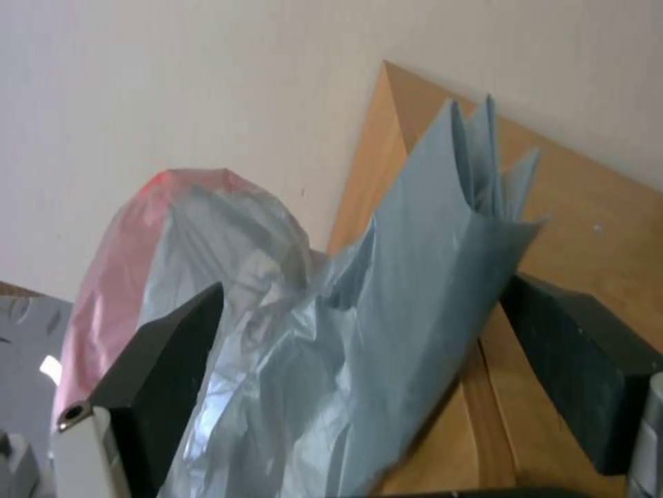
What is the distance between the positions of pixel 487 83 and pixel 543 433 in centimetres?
32.8

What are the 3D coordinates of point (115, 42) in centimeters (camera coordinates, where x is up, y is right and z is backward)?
(16.0, -22.4, -34.3)

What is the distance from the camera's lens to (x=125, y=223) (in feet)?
0.509

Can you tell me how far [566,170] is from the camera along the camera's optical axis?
0.317m

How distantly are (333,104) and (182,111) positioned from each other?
0.171 m

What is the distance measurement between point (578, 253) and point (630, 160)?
29.4 centimetres

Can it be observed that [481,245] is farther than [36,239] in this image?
No

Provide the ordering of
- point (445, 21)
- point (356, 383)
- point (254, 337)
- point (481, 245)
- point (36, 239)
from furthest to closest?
point (36, 239), point (445, 21), point (254, 337), point (356, 383), point (481, 245)

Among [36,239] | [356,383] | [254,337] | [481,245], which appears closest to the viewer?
[481,245]

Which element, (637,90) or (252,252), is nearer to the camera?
(252,252)

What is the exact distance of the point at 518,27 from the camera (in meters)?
0.335

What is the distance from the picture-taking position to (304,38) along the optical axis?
0.341 meters

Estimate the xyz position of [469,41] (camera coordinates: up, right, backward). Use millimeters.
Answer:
(159, 141, -342)

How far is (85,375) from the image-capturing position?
0.127 m

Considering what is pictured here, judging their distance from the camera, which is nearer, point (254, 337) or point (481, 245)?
point (481, 245)

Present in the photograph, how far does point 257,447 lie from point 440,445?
0.091m

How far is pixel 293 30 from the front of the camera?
0.338 m

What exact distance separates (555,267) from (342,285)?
12.1cm

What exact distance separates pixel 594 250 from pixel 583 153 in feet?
0.767

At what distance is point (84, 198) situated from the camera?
0.430 meters

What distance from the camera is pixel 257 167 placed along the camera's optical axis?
409 millimetres

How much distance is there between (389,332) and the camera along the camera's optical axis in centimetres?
12.9

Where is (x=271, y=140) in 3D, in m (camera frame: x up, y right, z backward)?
(0.095, -0.071, -0.393)
